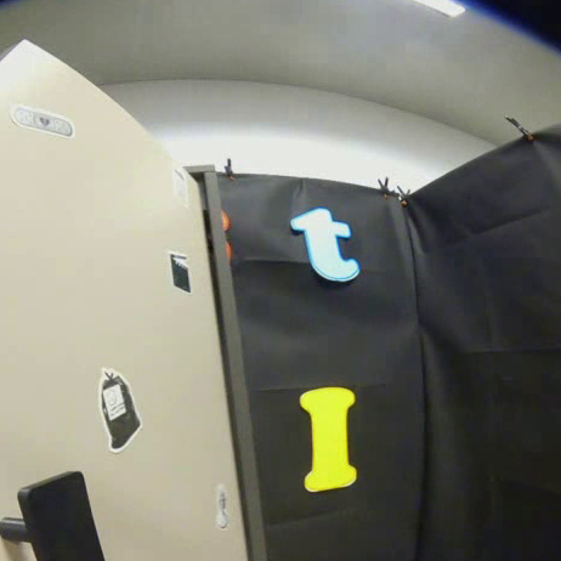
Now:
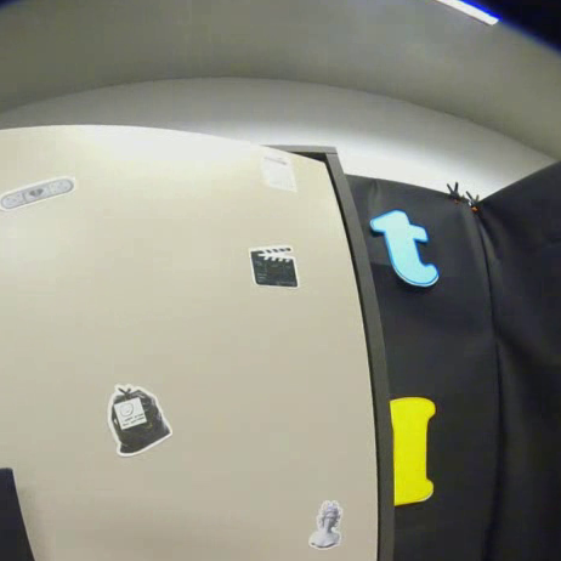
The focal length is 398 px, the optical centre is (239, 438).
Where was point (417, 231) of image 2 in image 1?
[339, 227]
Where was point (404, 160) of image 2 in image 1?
[339, 157]
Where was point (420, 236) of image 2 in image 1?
[343, 232]
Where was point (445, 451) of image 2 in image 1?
[366, 438]
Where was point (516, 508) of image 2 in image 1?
[444, 493]
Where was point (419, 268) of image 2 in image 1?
[339, 264]
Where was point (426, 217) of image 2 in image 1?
[352, 213]
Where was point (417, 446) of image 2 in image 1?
[337, 434]
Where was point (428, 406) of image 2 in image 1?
[347, 395]
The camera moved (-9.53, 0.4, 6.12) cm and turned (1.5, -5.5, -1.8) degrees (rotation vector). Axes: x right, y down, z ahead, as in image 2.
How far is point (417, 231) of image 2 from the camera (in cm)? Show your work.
Same point in image 1: (339, 227)
Lens distortion: too large to triangulate
Depth ≈ 90.0 cm
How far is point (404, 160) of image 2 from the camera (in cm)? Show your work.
Same point in image 1: (339, 157)
Lens distortion: too large to triangulate
Depth ≈ 89.2 cm
